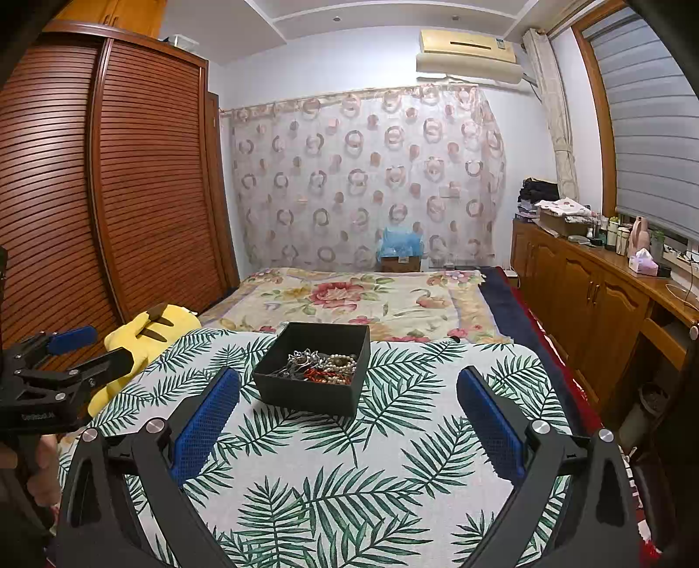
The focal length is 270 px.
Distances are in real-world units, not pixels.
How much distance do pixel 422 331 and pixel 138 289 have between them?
111.9 cm

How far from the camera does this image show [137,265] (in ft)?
2.680

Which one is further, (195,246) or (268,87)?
(268,87)

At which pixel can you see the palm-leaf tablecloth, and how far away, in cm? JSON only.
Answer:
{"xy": [350, 481], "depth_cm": 22.3}

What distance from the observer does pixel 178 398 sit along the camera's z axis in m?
0.337

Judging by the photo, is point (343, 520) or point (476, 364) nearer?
point (343, 520)

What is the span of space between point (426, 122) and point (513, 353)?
6.617 feet

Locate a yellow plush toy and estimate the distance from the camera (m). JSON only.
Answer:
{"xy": [149, 332], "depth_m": 0.651}

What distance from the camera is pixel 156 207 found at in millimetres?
898

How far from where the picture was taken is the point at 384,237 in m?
2.165

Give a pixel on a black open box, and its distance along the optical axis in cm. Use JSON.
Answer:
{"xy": [306, 393], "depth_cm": 29.8}

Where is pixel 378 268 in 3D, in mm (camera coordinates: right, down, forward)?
(257, -224, 2248)

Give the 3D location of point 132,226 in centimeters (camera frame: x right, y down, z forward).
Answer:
(-84.1, -26.6, 77.4)

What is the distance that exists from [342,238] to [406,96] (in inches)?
52.37

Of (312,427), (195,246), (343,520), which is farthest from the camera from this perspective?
(195,246)

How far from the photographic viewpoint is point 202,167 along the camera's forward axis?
1165 millimetres

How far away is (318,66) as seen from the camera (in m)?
1.659

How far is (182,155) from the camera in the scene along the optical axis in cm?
100.3

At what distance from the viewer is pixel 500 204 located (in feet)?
6.168

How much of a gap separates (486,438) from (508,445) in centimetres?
1.5
